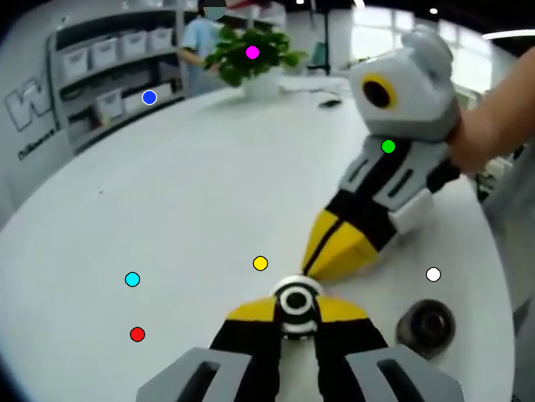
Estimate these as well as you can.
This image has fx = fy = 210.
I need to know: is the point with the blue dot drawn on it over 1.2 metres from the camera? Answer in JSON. {"value": true}
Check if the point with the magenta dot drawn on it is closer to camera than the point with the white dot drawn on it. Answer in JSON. {"value": false}
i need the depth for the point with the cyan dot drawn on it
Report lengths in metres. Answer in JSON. {"value_m": 0.162}
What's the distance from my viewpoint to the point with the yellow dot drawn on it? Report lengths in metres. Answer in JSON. {"value_m": 0.168}
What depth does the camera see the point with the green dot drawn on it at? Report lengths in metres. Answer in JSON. {"value_m": 0.134}
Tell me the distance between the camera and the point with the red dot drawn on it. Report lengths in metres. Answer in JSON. {"value_m": 0.119}
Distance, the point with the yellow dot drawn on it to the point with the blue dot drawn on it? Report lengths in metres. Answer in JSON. {"value_m": 2.506}
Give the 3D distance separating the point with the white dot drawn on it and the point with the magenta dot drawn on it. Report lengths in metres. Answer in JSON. {"value_m": 0.746}
